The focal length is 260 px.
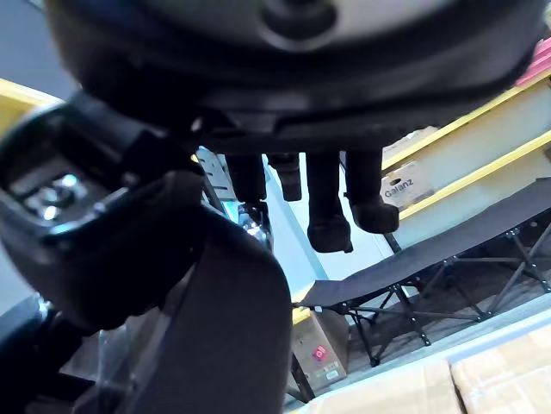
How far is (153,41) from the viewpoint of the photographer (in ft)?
0.118

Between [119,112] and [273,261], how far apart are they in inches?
1.70

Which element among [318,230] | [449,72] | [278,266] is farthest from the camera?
[318,230]

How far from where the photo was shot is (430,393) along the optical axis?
356 millimetres

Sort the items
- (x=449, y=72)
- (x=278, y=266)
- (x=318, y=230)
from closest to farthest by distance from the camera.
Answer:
(x=449, y=72), (x=278, y=266), (x=318, y=230)

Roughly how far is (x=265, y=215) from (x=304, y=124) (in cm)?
7.1

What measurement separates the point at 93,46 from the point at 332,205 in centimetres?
9.3

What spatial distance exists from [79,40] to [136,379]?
5.5cm

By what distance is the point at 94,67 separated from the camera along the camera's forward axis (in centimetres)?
3.9

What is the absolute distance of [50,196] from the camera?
40 millimetres

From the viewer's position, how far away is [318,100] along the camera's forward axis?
44mm

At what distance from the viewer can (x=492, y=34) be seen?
38 mm

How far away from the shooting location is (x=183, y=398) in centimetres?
4.6

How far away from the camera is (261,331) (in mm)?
56

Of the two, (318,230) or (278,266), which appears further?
(318,230)

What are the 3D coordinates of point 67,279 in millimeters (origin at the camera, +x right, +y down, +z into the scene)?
(-33, 10, 41)

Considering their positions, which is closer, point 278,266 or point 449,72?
point 449,72

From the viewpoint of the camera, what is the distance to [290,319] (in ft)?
0.209

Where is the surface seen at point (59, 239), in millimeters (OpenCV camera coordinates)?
(-32, 4, 38)

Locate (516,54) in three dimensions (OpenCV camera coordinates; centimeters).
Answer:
(3.8, -2.5, 4.1)

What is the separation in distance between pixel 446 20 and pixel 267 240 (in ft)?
0.278

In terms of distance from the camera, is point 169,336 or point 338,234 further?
point 338,234

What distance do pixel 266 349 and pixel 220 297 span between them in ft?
0.049
